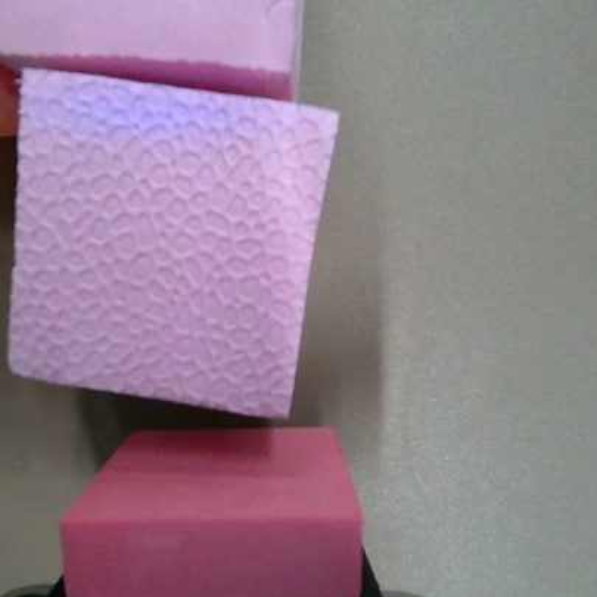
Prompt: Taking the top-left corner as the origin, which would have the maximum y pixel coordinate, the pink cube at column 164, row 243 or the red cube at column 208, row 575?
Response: the red cube

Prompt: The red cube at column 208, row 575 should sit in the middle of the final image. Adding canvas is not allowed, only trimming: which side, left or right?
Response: right

